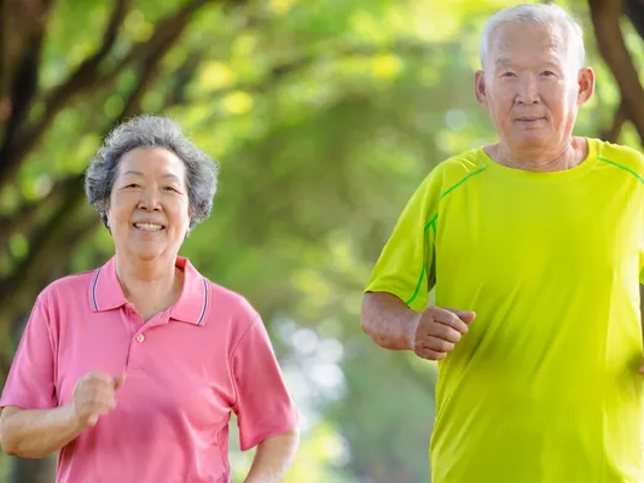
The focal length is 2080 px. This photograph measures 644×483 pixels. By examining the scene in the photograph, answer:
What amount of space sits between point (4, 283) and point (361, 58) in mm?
4092

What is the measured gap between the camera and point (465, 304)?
5015 mm

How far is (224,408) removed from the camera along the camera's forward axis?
5385 millimetres

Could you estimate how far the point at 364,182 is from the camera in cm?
2289

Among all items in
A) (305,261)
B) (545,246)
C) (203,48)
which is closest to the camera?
(545,246)

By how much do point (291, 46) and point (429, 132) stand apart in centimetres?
339

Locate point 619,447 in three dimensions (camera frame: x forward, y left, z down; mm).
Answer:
(4910, -704, 488)

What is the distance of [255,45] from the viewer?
19370 mm

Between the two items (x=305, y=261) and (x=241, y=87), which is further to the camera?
(x=305, y=261)

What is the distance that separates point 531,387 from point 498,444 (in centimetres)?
16

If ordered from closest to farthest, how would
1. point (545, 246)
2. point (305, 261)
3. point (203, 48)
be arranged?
1. point (545, 246)
2. point (203, 48)
3. point (305, 261)

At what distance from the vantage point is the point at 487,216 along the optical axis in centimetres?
502

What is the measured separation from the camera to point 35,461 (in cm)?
2061

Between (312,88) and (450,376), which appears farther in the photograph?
(312,88)

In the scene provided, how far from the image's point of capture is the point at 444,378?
16.9 feet

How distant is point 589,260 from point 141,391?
1.16 metres

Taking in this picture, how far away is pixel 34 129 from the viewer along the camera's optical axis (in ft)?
48.4

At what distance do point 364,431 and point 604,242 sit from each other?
49.8 meters

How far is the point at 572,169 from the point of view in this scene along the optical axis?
509 centimetres

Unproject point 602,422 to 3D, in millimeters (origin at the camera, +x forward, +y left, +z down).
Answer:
(4890, -661, 426)

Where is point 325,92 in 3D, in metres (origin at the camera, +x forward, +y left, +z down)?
(20.91, -0.04, -1.50)

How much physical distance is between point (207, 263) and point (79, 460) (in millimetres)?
20241

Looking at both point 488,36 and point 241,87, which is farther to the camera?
point 241,87
